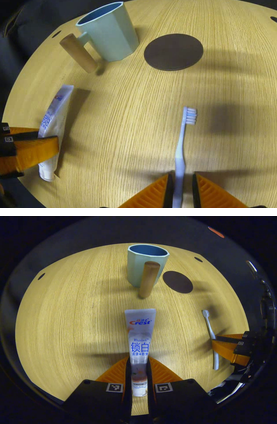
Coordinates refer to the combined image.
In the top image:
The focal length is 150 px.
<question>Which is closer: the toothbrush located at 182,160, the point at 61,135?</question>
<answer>the toothbrush located at 182,160</answer>
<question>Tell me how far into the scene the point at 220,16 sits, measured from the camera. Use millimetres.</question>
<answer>213 millimetres</answer>
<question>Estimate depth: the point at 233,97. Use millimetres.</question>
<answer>133 millimetres</answer>
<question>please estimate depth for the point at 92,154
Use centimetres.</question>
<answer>16.5 centimetres</answer>
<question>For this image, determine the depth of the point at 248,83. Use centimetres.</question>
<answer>13.4 centimetres</answer>
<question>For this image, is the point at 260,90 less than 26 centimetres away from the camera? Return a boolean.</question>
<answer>true</answer>
